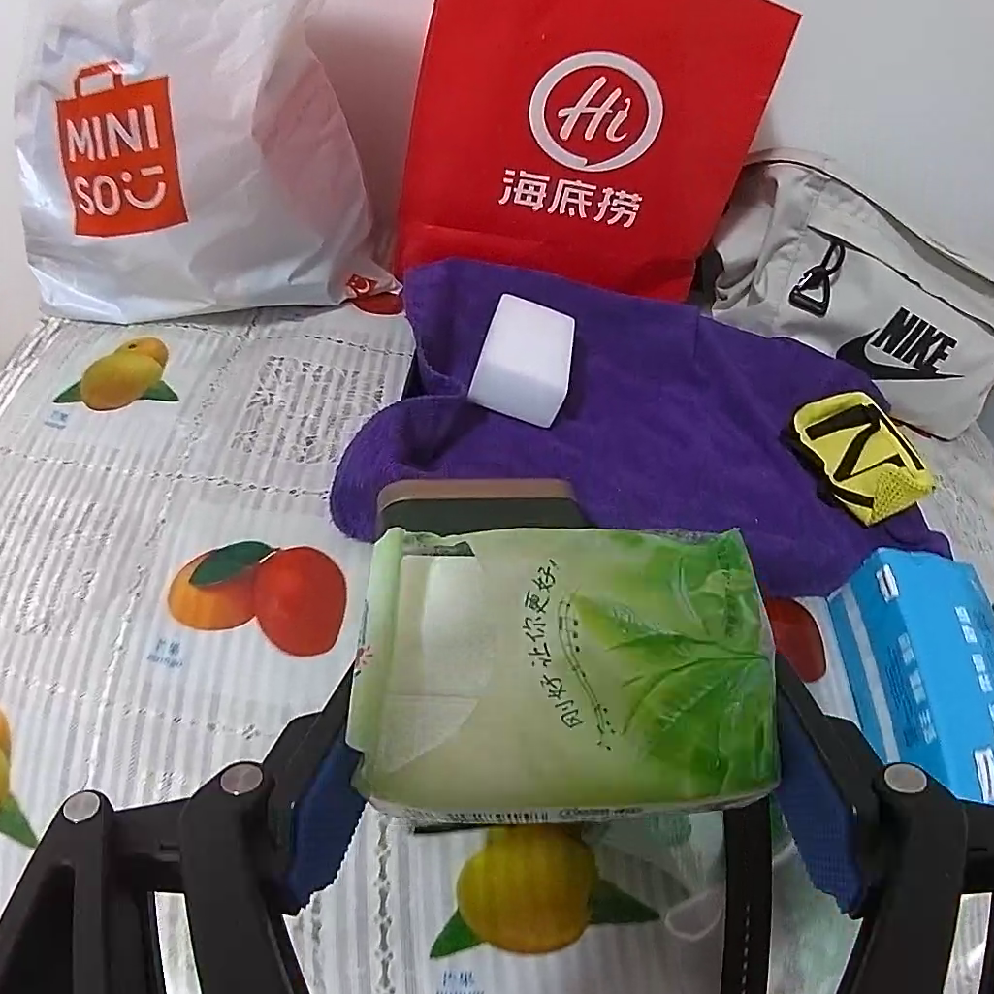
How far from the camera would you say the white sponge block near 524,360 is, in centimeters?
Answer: approximately 32.2 cm
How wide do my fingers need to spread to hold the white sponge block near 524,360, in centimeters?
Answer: approximately 5.2 cm
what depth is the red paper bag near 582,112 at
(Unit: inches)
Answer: approximately 12.5 in
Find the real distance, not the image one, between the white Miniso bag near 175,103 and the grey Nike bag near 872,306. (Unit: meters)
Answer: approximately 0.491 m
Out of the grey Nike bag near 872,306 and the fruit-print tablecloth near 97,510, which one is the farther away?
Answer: the grey Nike bag
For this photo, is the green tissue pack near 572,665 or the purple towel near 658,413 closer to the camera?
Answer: the green tissue pack
